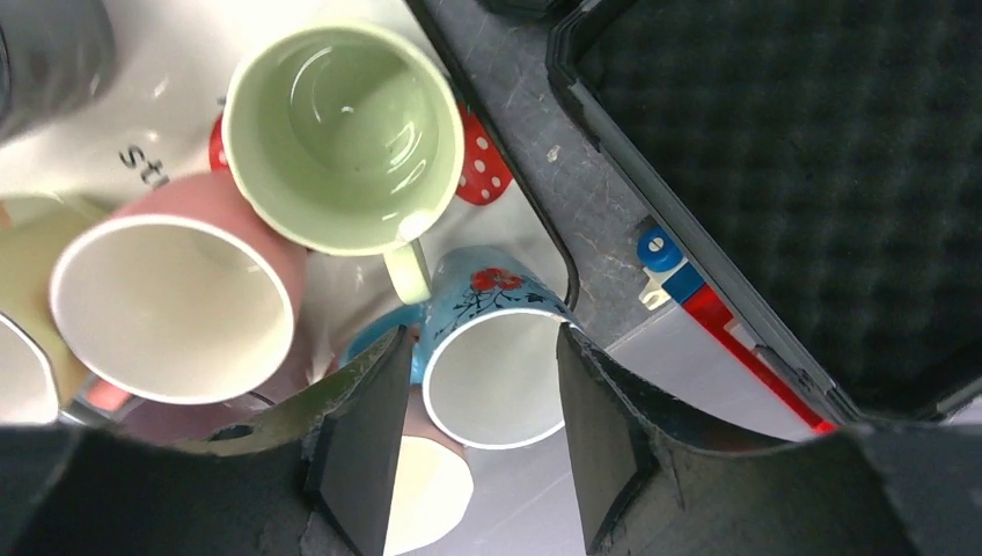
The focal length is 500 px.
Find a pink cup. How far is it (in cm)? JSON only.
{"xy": [171, 307], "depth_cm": 22.9}
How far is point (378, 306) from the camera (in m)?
0.318
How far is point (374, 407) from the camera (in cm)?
9.6
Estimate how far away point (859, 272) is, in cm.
20.0
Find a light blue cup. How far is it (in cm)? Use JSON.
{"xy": [492, 382], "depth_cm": 26.8}
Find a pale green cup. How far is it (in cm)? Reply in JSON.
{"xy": [343, 137], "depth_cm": 26.5}
